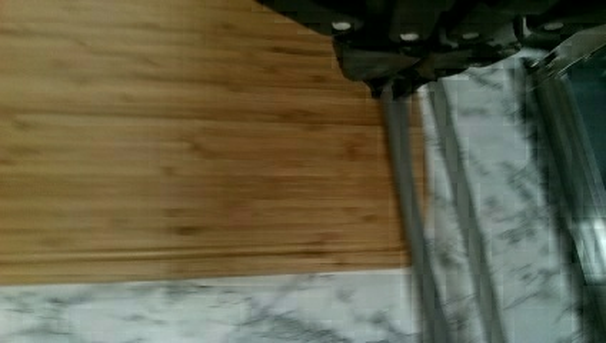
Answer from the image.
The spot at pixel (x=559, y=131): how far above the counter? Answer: 2.4 cm.
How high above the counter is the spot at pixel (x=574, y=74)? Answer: 3.5 cm.
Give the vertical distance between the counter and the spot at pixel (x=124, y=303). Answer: 0.0 cm.
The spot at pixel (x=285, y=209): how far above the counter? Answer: 1.5 cm.
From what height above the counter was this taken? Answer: 38.2 cm.
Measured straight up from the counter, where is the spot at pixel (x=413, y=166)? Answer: 1.7 cm.
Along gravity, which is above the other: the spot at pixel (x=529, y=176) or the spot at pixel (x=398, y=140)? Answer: The spot at pixel (x=398, y=140).
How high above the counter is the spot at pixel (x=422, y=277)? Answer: 3.1 cm.
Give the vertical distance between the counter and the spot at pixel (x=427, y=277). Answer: 3.4 cm.
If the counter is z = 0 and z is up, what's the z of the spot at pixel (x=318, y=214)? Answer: 1.5 cm.
